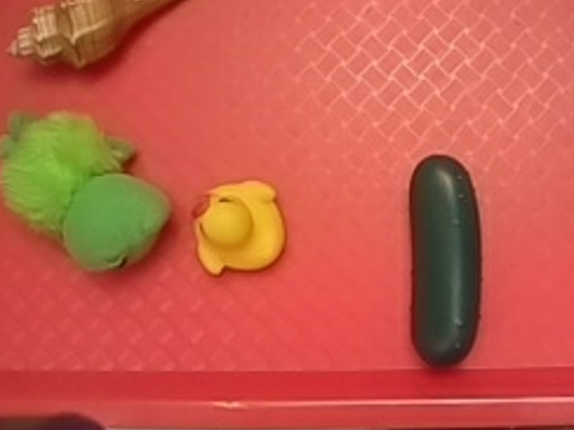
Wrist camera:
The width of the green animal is 4.1 cm.
